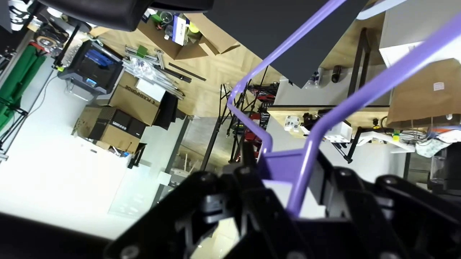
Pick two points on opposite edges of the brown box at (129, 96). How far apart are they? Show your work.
True size: about 52.4 cm
Endpoints: (124, 111), (137, 79)
Size in pixels = sqrt((137 - 124)^2 + (111 - 79)^2) = 35 px
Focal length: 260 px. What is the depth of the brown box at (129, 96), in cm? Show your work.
Depth = focal length * true size / size in pixels = 260 * 52.4 / 35 = 389.3 cm
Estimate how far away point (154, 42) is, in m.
2.179
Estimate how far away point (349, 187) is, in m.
0.113
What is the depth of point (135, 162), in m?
4.409
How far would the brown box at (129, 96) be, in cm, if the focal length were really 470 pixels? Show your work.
Depth = focal length * true size / size in pixels = 470 * 52.4 / 35 = 703.7 cm
